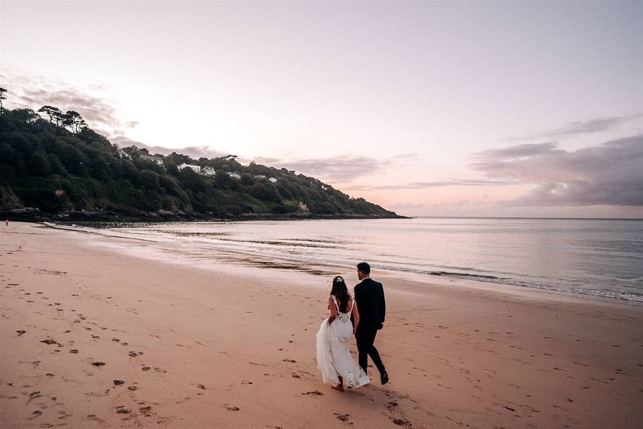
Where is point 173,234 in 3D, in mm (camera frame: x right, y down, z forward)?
(-21707, 2891, 51625)

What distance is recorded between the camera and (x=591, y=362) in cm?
777

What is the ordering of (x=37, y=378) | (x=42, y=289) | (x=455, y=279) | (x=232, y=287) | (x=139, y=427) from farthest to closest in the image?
1. (x=455, y=279)
2. (x=232, y=287)
3. (x=42, y=289)
4. (x=37, y=378)
5. (x=139, y=427)

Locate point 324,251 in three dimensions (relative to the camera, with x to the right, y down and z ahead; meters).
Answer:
(0.30, 3.70, 35.09)

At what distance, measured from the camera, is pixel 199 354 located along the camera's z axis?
6.41 meters

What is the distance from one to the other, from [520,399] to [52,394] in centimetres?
683

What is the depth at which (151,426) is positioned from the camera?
4.01 meters

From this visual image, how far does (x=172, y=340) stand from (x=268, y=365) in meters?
2.25

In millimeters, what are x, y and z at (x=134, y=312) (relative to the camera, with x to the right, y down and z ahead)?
(-4796, 2497, 9039)

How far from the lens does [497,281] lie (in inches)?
778

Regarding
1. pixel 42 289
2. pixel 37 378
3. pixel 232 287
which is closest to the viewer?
pixel 37 378

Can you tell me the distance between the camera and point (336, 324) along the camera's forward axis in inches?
209

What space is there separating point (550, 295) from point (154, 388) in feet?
54.4

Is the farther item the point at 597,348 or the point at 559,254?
the point at 559,254

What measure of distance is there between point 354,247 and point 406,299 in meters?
26.9

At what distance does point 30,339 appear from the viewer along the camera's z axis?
6.17m

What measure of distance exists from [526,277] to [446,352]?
1678cm

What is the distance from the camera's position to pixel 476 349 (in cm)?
826

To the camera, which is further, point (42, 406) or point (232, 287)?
point (232, 287)

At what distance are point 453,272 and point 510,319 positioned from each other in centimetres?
1217

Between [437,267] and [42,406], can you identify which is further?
[437,267]

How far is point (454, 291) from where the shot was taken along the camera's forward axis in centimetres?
1574

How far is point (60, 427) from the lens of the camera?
3.83 meters
